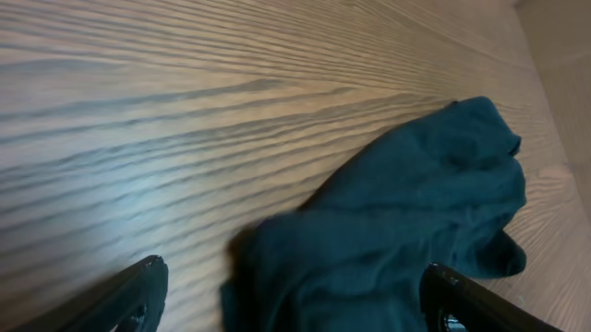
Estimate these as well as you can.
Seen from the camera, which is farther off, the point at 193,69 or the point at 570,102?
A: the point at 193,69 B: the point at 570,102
B
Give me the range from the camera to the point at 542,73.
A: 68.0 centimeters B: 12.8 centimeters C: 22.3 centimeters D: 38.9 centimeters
A
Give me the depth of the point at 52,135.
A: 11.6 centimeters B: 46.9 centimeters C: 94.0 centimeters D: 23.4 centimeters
A
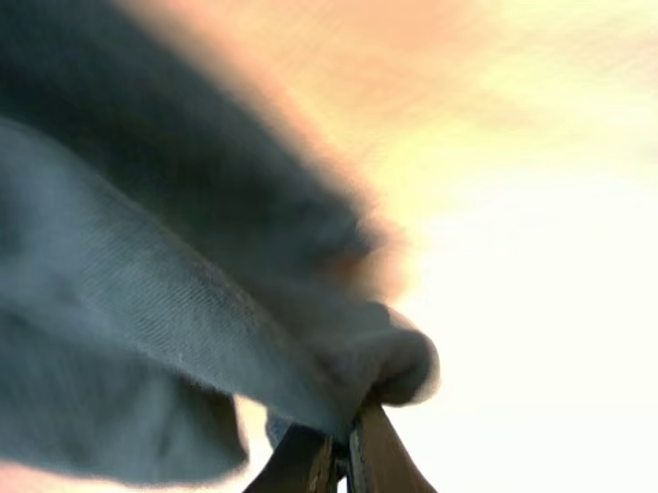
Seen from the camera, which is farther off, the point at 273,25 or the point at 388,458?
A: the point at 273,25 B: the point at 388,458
A
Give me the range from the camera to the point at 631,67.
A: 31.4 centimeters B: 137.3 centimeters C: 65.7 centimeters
A
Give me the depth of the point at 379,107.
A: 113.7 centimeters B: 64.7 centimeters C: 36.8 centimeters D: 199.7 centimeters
C
